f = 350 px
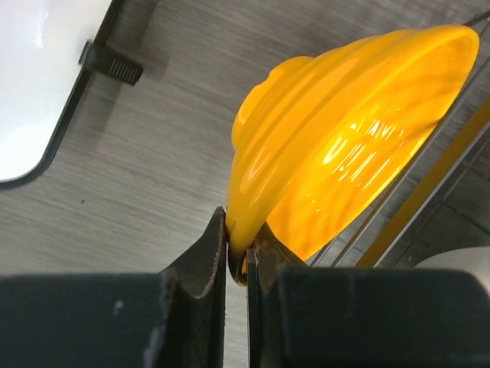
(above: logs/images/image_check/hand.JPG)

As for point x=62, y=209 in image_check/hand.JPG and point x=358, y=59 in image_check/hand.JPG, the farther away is point x=62, y=209 in image_check/hand.JPG.
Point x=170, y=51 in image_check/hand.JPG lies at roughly 0.217 m from the camera.
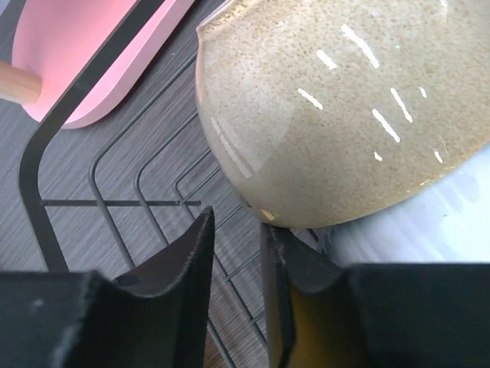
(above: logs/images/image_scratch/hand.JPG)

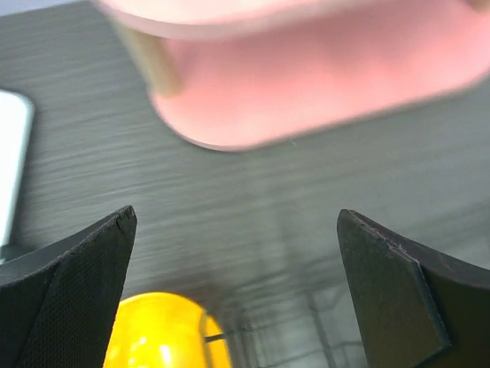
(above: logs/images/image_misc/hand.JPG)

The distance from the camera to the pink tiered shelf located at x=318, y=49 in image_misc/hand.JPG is 0.370 m.
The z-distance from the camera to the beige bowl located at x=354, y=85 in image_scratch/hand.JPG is 0.089 m.
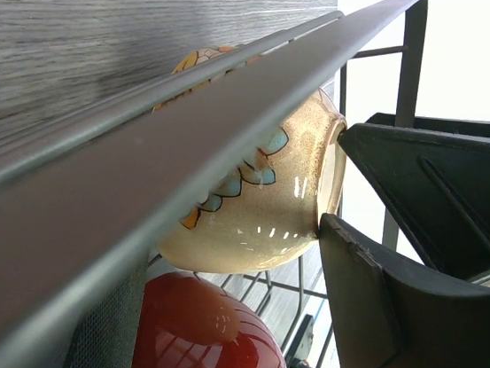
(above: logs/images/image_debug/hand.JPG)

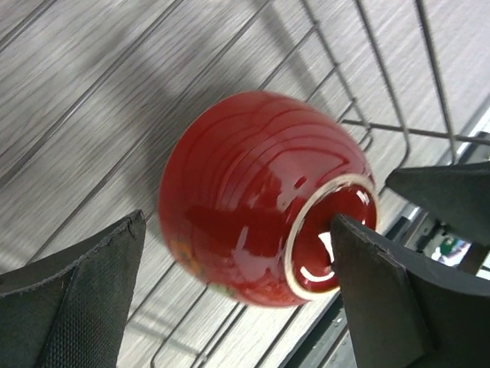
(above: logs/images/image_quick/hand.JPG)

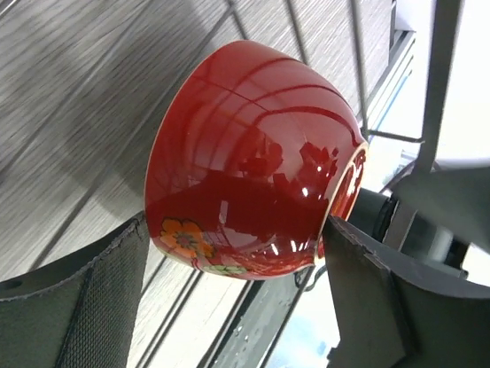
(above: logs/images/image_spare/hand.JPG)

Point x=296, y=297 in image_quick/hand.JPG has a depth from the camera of 0.148 m.
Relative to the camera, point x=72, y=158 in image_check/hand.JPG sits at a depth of 0.231 m.
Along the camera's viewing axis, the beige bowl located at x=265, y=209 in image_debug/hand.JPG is 0.128 m out.
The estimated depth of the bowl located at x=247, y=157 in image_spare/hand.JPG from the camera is 0.122 m.
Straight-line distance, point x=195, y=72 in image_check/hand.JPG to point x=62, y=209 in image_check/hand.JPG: 0.131 m.
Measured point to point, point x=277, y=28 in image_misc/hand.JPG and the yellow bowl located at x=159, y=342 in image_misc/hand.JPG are 0.341 m apart.
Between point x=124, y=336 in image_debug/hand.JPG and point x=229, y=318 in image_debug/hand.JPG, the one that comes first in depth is point x=124, y=336 in image_debug/hand.JPG.
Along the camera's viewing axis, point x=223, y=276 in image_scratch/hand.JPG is 0.240 m out.
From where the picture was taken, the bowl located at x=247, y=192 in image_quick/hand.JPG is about 0.139 m away.
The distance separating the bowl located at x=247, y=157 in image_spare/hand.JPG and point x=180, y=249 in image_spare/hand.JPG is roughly 0.048 m.
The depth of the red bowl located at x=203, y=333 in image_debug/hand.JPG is 0.144 m.
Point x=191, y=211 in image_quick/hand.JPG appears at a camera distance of 0.149 m.
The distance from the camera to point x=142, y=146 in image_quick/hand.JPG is 0.179 m.
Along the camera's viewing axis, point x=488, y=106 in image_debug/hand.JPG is 0.479 m out.
